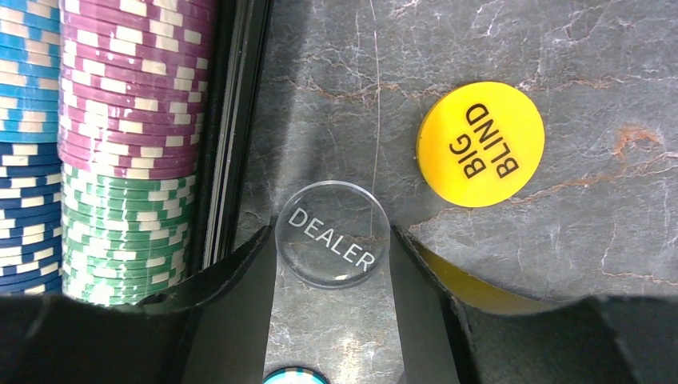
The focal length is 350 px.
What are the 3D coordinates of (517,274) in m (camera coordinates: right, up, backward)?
(0.083, -0.038, -0.159)

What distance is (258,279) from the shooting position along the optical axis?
87 mm

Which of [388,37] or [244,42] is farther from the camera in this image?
[388,37]

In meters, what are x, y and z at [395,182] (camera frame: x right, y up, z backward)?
(0.024, 0.005, -0.146)

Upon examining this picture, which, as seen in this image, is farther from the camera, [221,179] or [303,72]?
[303,72]

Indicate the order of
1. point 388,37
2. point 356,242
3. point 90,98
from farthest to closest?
point 356,242
point 388,37
point 90,98

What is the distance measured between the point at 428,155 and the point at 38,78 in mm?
130

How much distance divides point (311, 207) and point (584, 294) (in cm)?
13.5

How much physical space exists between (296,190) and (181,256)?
0.168 feet

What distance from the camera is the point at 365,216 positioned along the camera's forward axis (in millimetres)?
150

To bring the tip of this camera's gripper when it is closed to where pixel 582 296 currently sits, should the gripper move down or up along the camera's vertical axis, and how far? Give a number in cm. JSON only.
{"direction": "down", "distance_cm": 3.2}

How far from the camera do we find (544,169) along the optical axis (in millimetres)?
144

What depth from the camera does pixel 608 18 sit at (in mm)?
127

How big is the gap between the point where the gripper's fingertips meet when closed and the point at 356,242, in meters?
0.012

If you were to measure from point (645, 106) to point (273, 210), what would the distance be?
157 millimetres

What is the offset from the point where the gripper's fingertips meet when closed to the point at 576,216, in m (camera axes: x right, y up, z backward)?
(0.106, 0.007, -0.001)

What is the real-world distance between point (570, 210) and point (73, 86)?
0.185 metres

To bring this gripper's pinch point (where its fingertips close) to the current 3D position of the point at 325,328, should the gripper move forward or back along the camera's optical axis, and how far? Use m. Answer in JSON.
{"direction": "forward", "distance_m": 0.018}

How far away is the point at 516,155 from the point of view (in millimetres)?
137

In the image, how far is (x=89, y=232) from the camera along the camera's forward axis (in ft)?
0.333

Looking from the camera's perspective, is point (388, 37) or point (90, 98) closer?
point (90, 98)

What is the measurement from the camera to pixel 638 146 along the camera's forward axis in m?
0.141

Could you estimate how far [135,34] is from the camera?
0.284ft

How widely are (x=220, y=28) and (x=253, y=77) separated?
19 mm

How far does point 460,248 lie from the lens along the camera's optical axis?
0.509 feet

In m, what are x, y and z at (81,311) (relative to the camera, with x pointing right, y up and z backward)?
(-0.025, -0.012, -0.034)

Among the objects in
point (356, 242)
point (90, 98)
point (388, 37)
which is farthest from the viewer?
point (356, 242)
